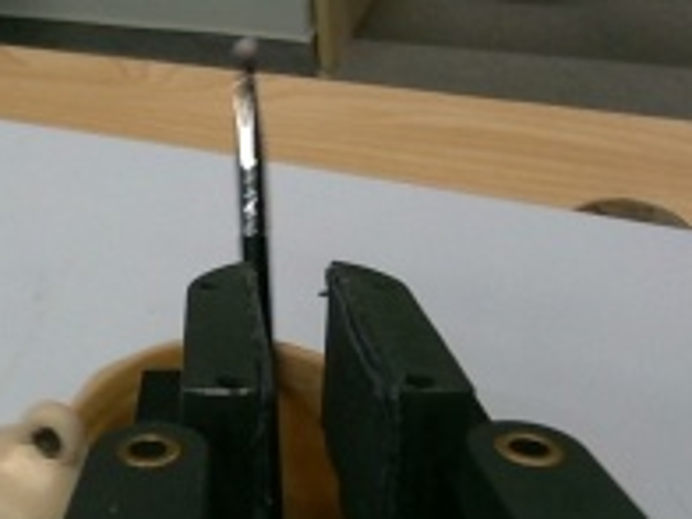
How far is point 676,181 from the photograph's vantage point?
33.5cm

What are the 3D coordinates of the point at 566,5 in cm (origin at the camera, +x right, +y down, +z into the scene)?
(44.2, -52.0, 167.4)

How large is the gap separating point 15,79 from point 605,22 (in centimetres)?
141.9

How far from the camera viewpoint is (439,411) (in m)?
0.074

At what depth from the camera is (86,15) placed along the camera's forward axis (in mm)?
1552

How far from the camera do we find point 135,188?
1.038ft

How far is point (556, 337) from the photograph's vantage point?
254mm

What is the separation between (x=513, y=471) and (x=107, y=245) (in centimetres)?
25.1

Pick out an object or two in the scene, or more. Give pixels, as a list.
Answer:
- thin dark brush [248,192]

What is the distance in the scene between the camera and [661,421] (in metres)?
0.231

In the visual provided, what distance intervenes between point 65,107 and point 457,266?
0.239 metres

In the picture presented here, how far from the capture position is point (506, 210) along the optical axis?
29.8 cm

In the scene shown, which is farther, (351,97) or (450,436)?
(351,97)

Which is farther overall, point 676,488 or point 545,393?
point 545,393

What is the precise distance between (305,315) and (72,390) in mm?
82

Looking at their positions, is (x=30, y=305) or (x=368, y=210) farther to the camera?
(x=368, y=210)

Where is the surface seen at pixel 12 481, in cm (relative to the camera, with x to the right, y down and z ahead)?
(-4.1, 2.8, 8.9)

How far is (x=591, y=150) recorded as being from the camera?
0.353 metres
